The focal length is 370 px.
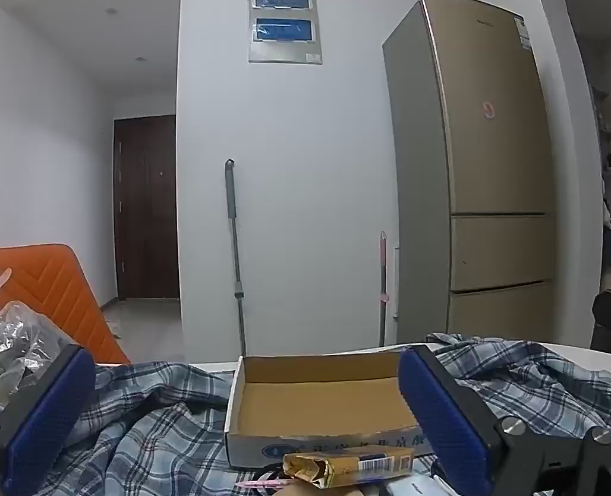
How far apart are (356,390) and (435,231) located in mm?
924

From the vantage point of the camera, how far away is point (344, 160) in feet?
5.069

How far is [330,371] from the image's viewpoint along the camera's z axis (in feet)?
1.540

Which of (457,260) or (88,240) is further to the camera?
(88,240)

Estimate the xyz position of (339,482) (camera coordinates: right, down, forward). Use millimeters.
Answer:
(28, 151, 202)

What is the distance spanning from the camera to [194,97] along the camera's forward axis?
4.658ft

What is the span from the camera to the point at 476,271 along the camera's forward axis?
3.743 ft

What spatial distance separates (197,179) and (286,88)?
21.87 inches

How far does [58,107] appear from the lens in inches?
93.62

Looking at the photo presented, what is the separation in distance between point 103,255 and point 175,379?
3.749 metres

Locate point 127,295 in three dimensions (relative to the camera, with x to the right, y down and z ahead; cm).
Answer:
(-207.8, 57.5, 391.6)

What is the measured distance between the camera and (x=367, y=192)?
1.571 meters

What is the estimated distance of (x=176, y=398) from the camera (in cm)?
36.5

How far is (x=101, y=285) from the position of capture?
3.424m

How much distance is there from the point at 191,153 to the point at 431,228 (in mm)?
997

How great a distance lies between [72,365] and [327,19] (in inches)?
70.70

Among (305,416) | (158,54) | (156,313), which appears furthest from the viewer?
(156,313)

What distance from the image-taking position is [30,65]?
6.005 ft

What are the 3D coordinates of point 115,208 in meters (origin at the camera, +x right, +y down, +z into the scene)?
(-2.209, -0.460, 3.837)

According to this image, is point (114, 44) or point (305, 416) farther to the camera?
point (114, 44)

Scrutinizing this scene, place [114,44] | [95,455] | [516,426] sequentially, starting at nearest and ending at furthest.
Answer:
[516,426], [95,455], [114,44]

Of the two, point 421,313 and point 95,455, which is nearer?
point 95,455

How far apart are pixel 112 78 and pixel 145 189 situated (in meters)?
1.344
